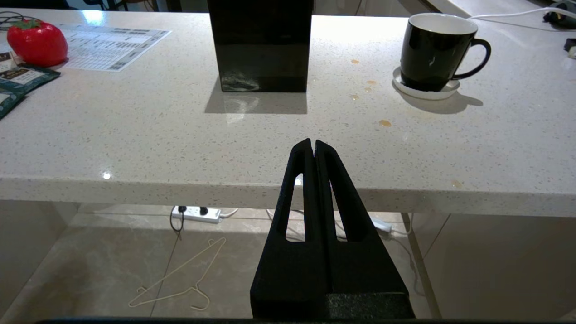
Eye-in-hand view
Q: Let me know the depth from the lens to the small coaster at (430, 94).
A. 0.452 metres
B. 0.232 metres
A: A
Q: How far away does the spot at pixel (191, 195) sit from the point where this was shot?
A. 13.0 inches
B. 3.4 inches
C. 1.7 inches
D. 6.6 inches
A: A
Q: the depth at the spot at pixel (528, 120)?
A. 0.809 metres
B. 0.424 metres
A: B
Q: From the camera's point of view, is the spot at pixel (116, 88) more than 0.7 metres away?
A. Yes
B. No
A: B
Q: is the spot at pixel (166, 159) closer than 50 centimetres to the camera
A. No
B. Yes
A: B
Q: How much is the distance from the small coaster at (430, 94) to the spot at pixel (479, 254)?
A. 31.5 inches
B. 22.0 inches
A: B
